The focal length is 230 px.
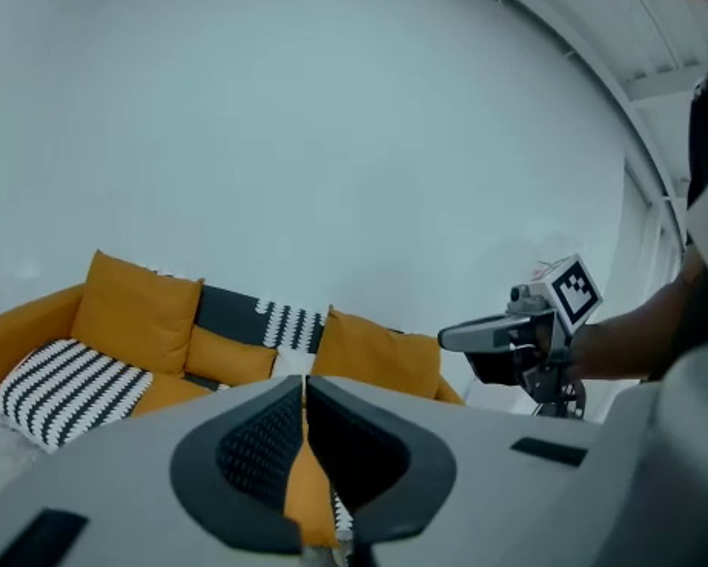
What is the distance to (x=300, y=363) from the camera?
86.0 cm

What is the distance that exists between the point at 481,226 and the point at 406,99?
2.183 feet

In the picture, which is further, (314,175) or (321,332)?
(321,332)

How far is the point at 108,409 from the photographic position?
388mm

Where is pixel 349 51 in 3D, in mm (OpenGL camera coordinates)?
(38, 973, -716)

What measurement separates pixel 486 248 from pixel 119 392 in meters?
1.573

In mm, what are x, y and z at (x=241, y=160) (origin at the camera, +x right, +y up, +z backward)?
(-420, 481, -746)

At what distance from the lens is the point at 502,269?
1.149 metres

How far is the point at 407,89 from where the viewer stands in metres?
0.817

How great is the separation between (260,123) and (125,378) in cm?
106.8

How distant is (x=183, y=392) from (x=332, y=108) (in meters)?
1.127

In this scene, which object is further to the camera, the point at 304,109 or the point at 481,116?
the point at 481,116

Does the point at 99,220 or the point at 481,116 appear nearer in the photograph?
the point at 99,220

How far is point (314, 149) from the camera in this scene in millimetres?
803

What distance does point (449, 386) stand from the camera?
97.6 centimetres

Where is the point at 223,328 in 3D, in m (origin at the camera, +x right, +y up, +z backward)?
(-0.499, -0.185, -0.801)

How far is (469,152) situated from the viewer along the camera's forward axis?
0.953m

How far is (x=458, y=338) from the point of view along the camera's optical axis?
0.856 feet

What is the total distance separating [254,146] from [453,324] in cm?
121.7

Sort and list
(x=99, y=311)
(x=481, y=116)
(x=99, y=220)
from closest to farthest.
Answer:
1. (x=99, y=311)
2. (x=99, y=220)
3. (x=481, y=116)

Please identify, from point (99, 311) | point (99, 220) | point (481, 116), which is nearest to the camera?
point (99, 311)

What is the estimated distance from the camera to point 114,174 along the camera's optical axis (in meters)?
0.594

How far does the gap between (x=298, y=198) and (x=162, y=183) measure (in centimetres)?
58.8
